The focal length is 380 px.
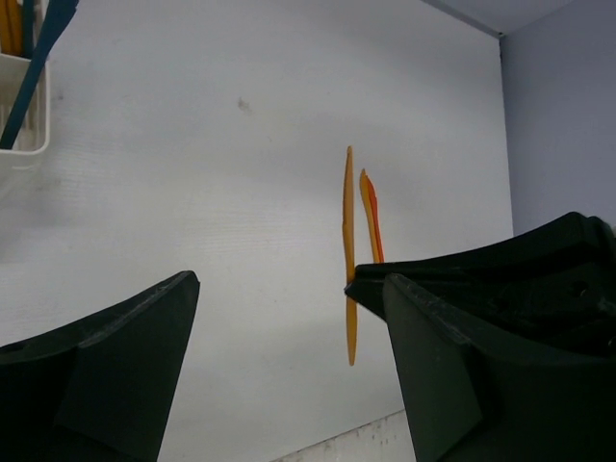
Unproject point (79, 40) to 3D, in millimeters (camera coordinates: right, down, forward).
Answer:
(-222, -194, 367)

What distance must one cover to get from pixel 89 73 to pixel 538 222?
0.85 m

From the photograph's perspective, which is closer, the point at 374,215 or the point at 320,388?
the point at 320,388

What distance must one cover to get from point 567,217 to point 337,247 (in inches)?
14.26

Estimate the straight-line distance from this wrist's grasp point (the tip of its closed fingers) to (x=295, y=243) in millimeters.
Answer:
341

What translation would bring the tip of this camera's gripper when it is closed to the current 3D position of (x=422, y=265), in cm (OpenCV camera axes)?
(7.0, -0.1, 5.5)

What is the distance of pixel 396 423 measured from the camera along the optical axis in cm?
57.2

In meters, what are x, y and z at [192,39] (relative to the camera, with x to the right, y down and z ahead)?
(-0.129, -0.228, 0.431)

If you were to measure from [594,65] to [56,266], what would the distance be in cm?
93.8

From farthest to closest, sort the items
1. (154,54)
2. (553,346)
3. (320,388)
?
(320,388) → (154,54) → (553,346)

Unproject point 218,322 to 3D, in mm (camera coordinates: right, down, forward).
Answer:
(-97, 98, 429)

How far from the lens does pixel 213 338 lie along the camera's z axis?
0.42 meters

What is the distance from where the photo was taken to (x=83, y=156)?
0.36m

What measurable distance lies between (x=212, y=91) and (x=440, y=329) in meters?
0.43

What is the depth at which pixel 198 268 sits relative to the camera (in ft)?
1.38

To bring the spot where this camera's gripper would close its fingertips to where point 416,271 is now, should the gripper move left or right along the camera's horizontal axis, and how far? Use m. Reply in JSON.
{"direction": "right", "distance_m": 0.066}

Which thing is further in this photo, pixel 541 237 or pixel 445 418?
pixel 541 237

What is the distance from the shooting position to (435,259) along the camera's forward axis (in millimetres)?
204

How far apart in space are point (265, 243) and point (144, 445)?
1.207ft

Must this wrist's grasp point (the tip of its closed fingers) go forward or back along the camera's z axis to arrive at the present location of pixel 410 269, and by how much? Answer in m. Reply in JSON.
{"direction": "forward", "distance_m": 0.056}

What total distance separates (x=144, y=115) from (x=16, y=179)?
0.438 feet

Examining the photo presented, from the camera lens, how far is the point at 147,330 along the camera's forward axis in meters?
0.10

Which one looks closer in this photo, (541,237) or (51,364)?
(51,364)

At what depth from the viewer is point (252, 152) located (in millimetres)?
465

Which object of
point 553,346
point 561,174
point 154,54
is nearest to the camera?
point 553,346

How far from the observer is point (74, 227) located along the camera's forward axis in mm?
356

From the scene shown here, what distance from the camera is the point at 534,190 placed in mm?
806
